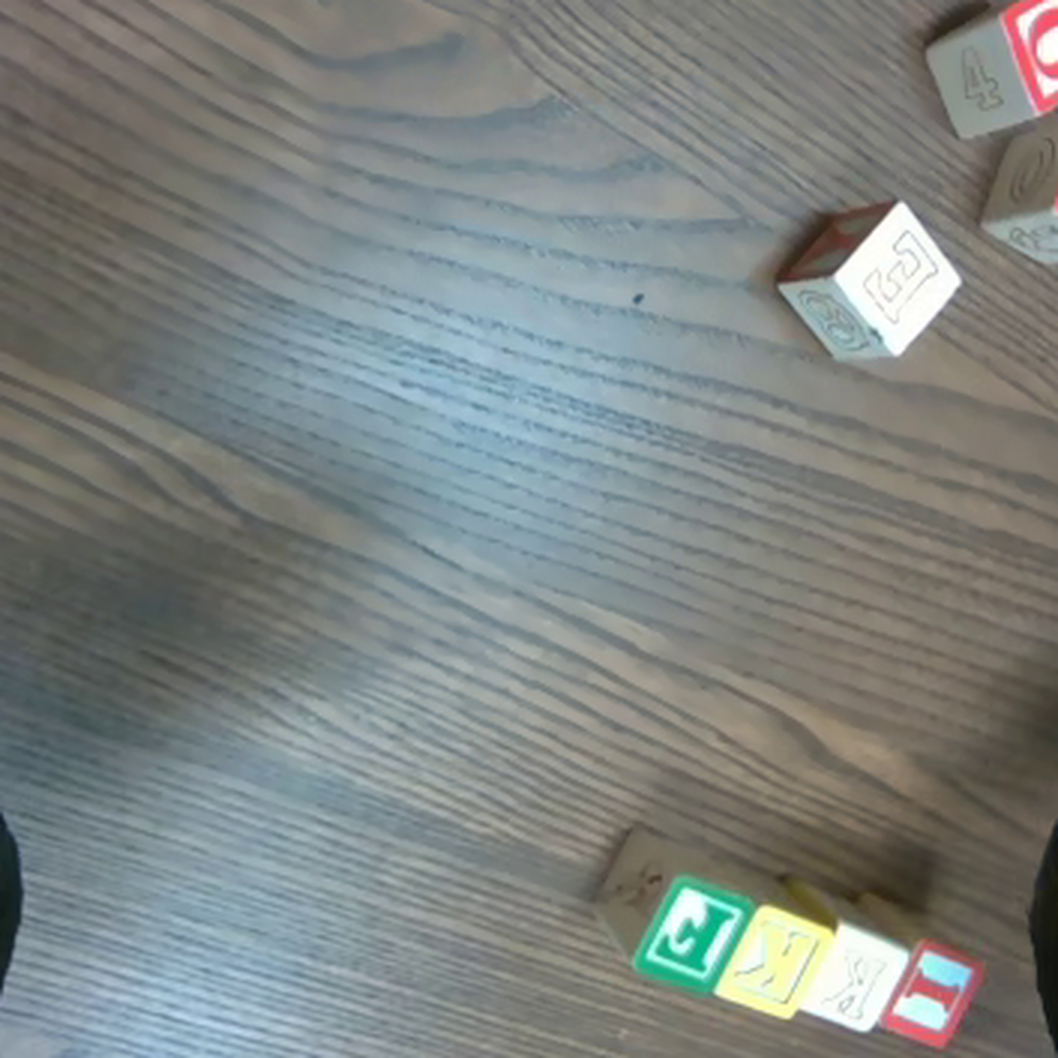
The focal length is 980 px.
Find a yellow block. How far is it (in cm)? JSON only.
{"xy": [771, 969], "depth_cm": 28.1}
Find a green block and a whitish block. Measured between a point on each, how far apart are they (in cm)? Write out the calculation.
Green block: at (699, 924), depth ≈ 27.1 cm
Whitish block: at (873, 280), depth ≈ 25.9 cm
Difference in the image plane ≈ 18.2 cm
Depth difference = 27.1 - 25.9 = 1.2 cm
Total distance = √(difference in the image plane² + depth difference²) = √(18.2² + 1.2²) = 18.2 cm
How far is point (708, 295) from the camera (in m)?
0.278
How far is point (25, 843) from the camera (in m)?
0.245
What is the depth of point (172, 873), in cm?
25.7
